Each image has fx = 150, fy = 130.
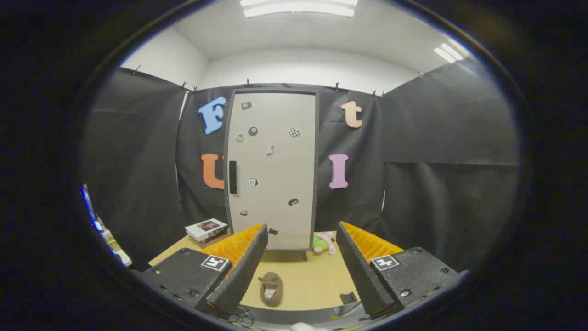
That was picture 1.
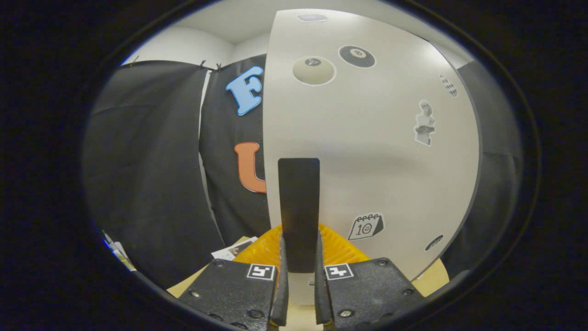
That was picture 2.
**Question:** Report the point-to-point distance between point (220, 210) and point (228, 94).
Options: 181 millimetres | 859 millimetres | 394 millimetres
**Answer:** 859 millimetres

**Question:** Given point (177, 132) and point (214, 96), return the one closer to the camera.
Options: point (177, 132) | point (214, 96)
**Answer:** point (177, 132)

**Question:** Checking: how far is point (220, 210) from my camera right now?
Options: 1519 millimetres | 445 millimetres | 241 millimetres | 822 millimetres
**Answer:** 822 millimetres

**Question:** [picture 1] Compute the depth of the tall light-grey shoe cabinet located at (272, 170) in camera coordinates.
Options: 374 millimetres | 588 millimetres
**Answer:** 588 millimetres

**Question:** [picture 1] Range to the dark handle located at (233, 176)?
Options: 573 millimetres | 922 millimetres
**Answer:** 573 millimetres

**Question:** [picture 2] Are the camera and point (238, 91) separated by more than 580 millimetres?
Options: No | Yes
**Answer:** Yes

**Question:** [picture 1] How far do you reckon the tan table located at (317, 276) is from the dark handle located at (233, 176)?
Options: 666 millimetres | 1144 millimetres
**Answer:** 666 millimetres

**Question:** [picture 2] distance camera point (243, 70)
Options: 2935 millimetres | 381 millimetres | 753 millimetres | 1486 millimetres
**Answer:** 753 millimetres

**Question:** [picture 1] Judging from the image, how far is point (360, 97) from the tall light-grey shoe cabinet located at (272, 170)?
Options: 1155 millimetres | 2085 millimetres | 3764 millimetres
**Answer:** 1155 millimetres

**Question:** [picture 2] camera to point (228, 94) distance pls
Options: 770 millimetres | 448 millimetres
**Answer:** 770 millimetres

